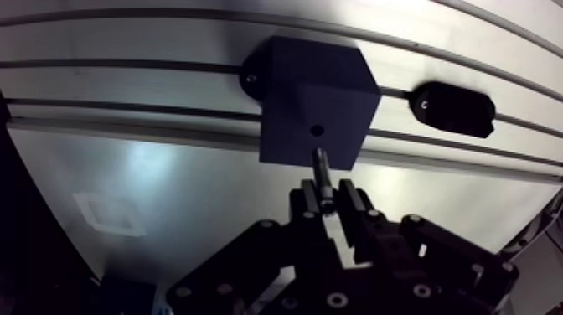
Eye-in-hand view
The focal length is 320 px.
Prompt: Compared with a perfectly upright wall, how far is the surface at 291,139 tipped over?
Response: 88°

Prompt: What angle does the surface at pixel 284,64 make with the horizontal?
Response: 85°

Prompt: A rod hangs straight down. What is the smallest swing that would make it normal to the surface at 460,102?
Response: 65°

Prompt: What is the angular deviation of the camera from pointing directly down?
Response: 42°

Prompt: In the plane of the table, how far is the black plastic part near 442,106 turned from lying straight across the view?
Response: 5°

